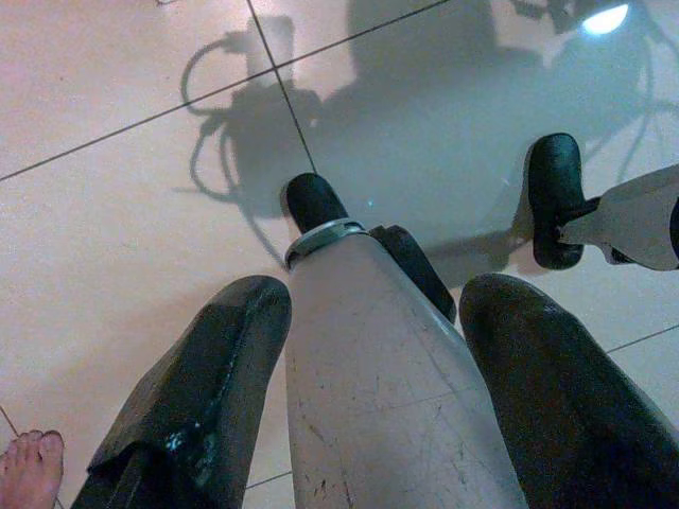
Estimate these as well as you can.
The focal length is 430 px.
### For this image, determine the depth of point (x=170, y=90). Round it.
55 centimetres.

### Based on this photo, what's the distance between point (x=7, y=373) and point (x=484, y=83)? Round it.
81 centimetres.

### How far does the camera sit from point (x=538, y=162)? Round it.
60 centimetres.

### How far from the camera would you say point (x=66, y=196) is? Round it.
58 centimetres.

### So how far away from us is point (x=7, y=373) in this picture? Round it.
64 centimetres.

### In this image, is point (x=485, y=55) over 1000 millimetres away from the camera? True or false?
False.

